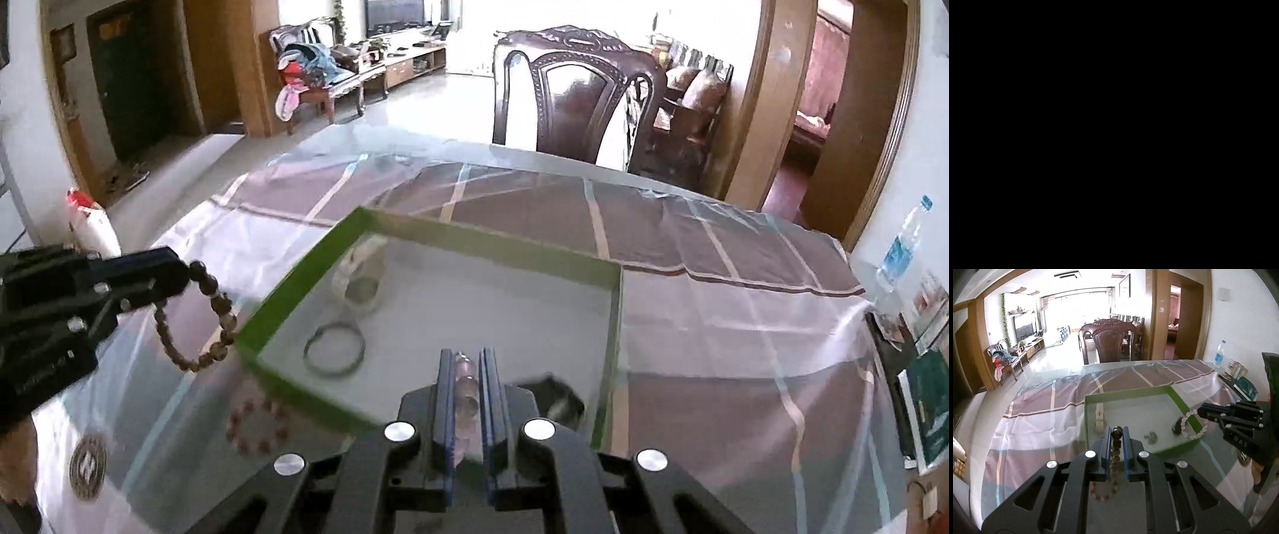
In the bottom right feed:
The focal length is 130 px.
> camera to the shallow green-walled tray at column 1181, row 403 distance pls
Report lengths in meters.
0.339 m
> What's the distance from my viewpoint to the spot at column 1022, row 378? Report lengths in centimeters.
218.5 cm
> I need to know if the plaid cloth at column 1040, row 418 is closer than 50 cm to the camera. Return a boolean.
true
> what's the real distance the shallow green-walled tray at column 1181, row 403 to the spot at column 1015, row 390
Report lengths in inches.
102.1 in
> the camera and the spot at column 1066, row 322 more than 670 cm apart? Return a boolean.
false
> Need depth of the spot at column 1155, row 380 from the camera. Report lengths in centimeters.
54.9 cm
